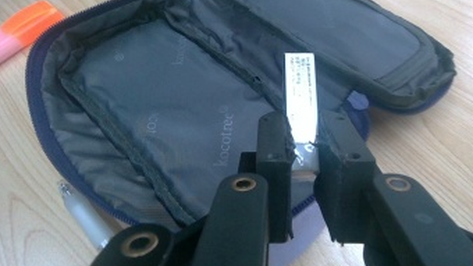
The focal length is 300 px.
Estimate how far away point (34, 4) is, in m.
0.26
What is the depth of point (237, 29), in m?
0.23
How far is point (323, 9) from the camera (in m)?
0.23
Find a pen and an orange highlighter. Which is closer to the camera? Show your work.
Pen: pixel (98, 231), depth ~ 17.6 cm
Orange highlighter: pixel (32, 20), depth ~ 24.8 cm
Depths: 17.6 < 24.8
Answer: pen
